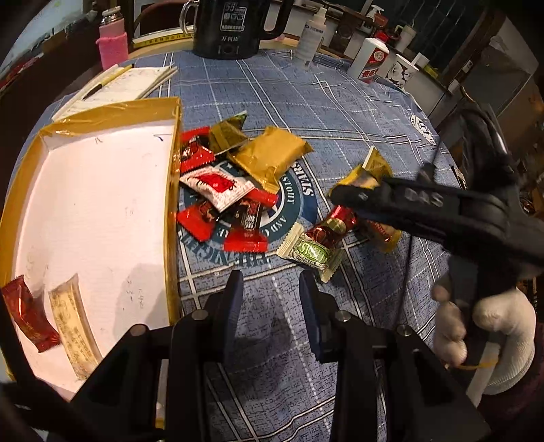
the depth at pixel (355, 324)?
I'd estimate 72 mm.
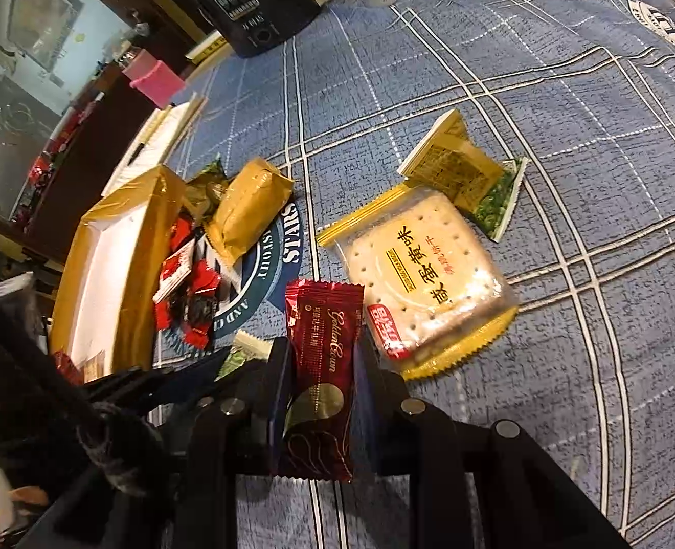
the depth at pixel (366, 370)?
I'd estimate 98 mm.
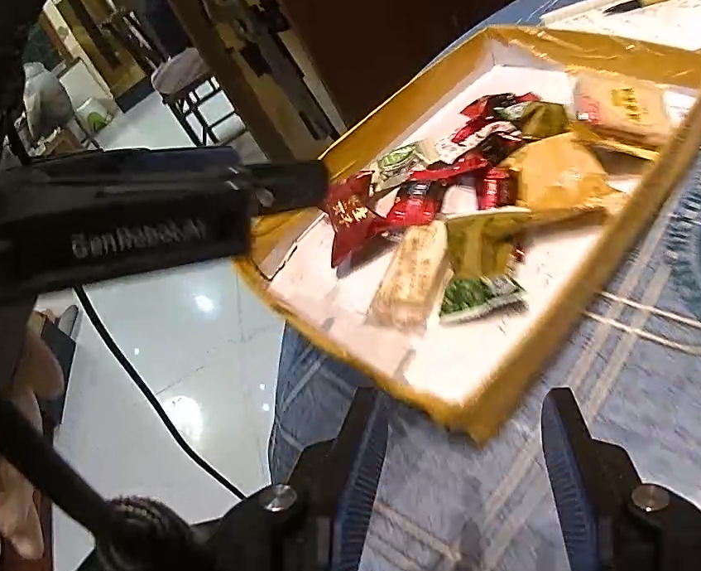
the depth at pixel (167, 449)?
I'd estimate 1459 mm.
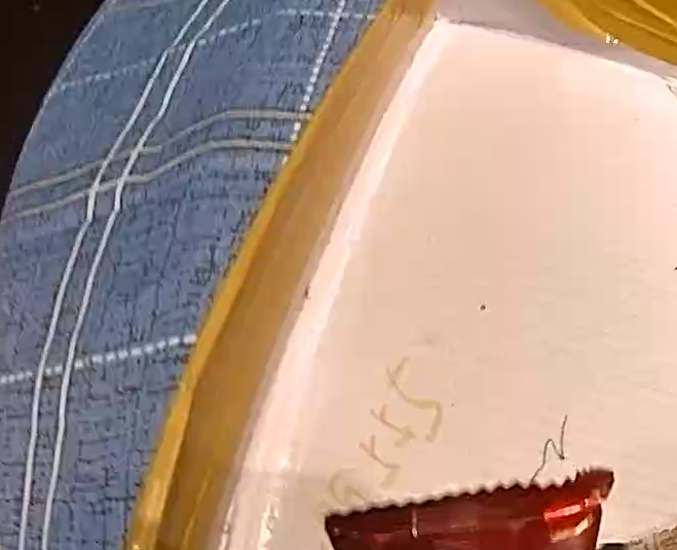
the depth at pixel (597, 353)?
I'd estimate 152 mm.
